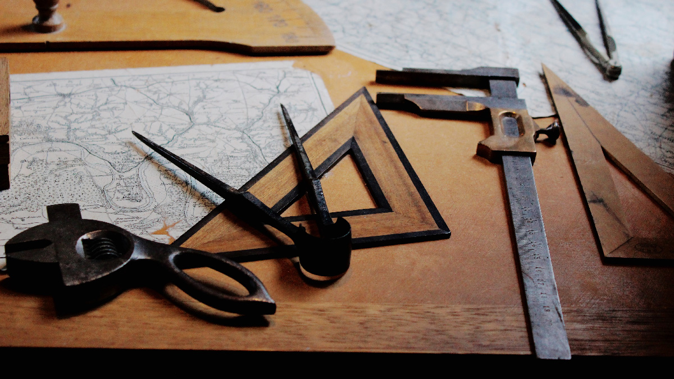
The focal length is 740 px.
Q: Not the pixel distance, the real one: how far is the caliper sliding scale located at [515, 173] from the wooden triangle ruler located at [323, 154]? Round it.
A: 16 centimetres
Q: What's the distance from my viewpoint to the wooden triangle ruler located at [323, 154]? Round it.
A: 64 centimetres
Q: Give me the direct distance from pixel [125, 49] to pixel [287, 288]. Round it.
A: 39 centimetres
Q: How far is pixel [665, 284] from where the picture was taken? Round it.
A: 55 centimetres
Q: Give the depth of the caliper sliding scale relative to the camera. Round it.
A: 63 centimetres
Q: Estimate, in the real 3D scene, the distance from pixel [665, 284] to pixel [144, 191]. Round it.
A: 41 centimetres
Q: Less than 200 centimetres from the camera: is that where pixel [125, 49] is? Write 1 for yes and 0 for no.
A: 1
Q: What is the distance between the camera and pixel [287, 288]? Round it.
A: 52 centimetres
